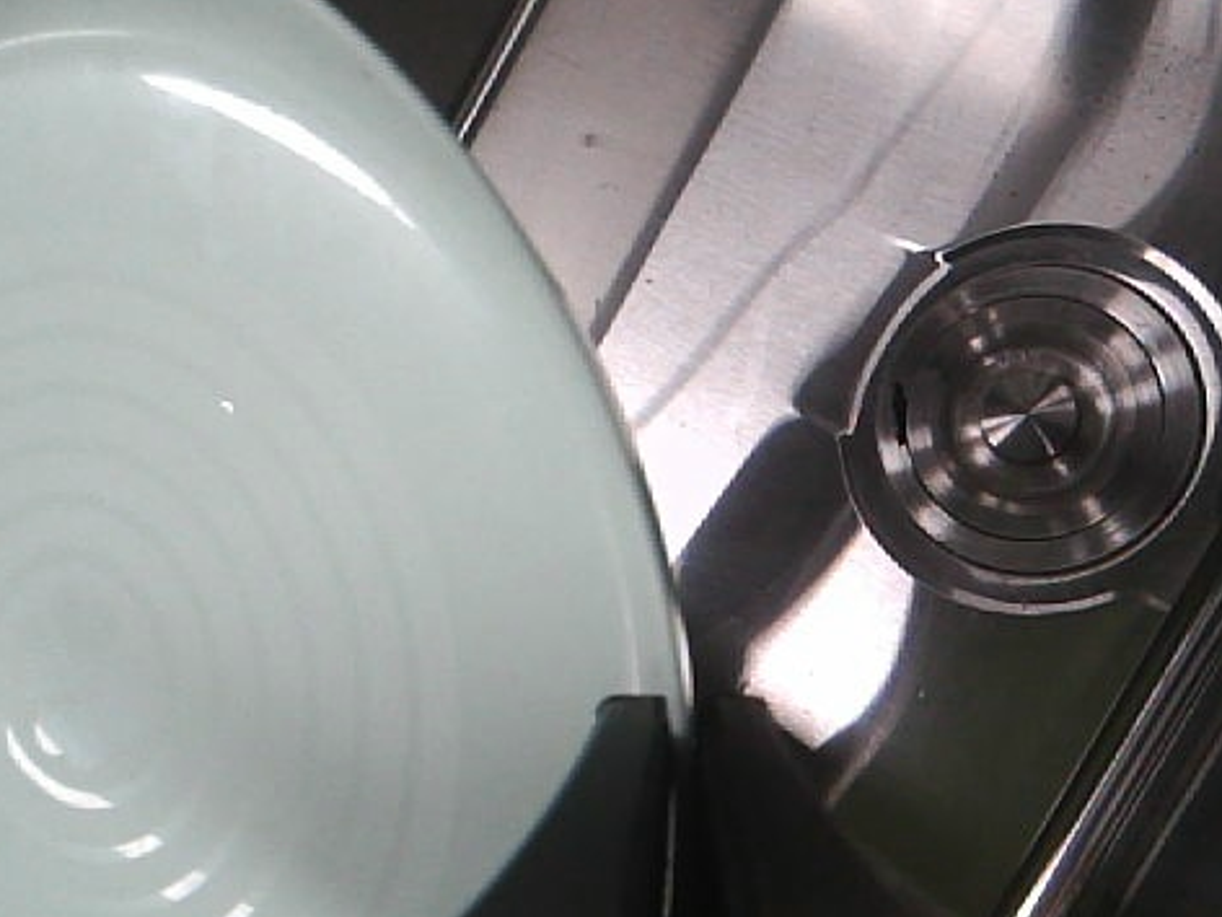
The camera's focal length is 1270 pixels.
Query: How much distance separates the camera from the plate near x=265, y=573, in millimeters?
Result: 154 mm.
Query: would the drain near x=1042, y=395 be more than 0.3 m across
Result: Nope.
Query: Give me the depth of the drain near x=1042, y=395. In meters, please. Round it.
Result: 0.44 m.
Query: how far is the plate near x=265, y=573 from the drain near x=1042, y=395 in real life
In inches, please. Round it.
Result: 13 in.
